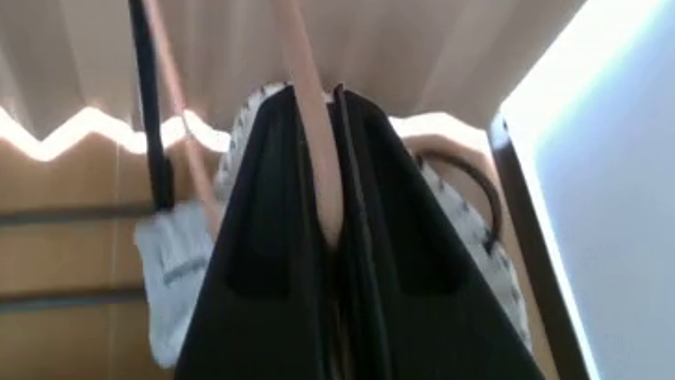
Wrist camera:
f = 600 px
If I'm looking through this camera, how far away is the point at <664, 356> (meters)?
around 0.940 meters

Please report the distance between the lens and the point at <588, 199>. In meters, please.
around 1.040 meters

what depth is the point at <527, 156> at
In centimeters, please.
around 116.9 centimeters

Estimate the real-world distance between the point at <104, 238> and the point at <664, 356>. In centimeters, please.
around 89.9 centimeters

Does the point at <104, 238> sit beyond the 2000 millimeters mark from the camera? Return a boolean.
false

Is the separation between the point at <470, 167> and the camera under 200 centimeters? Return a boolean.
true

